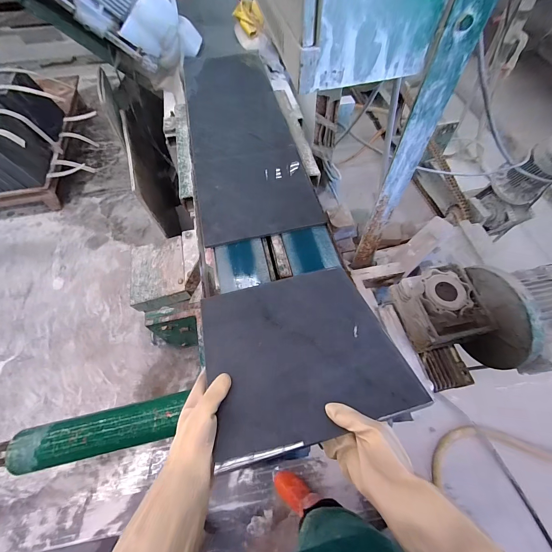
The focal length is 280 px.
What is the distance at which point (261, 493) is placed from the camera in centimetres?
104.1

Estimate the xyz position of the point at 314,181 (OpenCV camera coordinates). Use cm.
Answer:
(11.2, -27.6, 80.6)

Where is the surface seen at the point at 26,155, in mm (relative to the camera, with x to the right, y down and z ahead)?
(-1232, -597, 1369)

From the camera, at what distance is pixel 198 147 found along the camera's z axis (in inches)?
31.92

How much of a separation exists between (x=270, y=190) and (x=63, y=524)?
137.0cm

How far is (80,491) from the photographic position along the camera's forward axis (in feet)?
3.422

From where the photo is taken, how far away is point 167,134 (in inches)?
38.20

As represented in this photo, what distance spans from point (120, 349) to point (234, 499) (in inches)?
31.88

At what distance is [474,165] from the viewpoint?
1.783 meters

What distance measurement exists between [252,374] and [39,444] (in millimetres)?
504

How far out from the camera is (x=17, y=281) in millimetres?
1462

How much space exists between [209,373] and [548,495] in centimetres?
167.7

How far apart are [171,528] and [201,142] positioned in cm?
85.3

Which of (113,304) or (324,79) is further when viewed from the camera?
(113,304)

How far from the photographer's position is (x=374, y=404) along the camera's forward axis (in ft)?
1.262

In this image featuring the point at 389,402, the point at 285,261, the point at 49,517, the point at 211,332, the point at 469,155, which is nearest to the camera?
the point at 389,402

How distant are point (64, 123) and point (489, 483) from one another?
2.906 metres

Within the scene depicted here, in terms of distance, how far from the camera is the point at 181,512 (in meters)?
0.291

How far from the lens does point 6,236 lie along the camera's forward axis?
1.577 meters

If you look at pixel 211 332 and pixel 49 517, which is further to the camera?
pixel 49 517

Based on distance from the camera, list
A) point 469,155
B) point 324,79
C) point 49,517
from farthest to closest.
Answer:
point 469,155 > point 49,517 > point 324,79

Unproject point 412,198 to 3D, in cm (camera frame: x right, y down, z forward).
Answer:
(74.8, -42.5, 152.5)

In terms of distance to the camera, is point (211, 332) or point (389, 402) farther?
point (211, 332)
